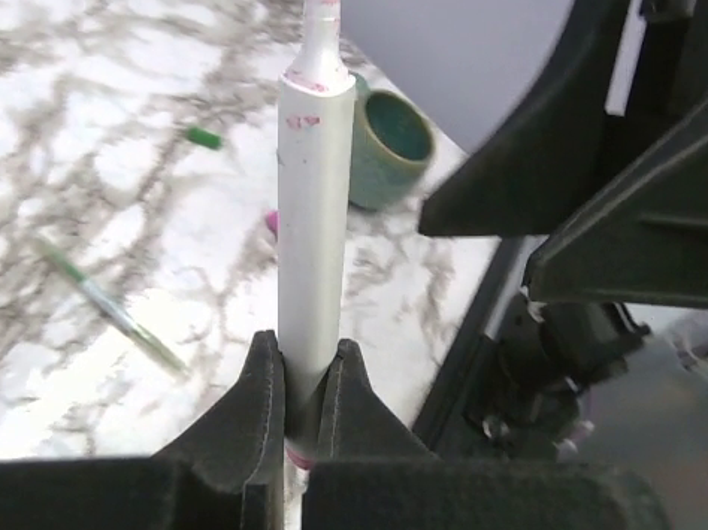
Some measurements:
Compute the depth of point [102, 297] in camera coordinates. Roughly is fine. About 41 cm
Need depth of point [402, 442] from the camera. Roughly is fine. About 8 cm
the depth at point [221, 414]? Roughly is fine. About 9 cm
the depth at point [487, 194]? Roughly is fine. About 22 cm
